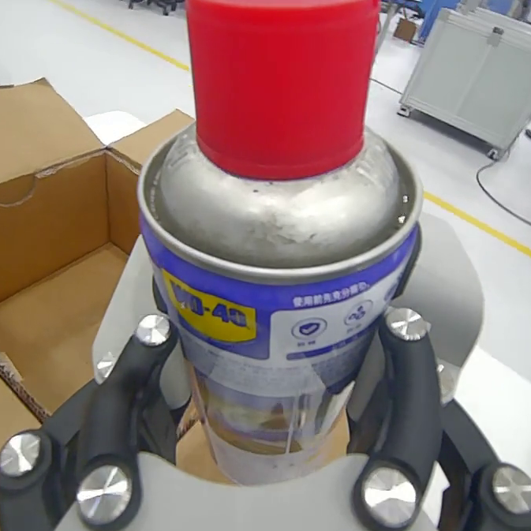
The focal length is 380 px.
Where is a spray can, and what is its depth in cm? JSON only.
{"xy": [278, 215], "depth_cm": 7.1}
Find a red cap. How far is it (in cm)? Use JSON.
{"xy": [282, 43], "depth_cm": 5.8}
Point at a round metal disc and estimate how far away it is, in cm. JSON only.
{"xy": [19, 454], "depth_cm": 7.0}
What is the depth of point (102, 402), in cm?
7.3
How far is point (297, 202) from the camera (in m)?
0.072
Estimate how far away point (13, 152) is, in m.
0.385
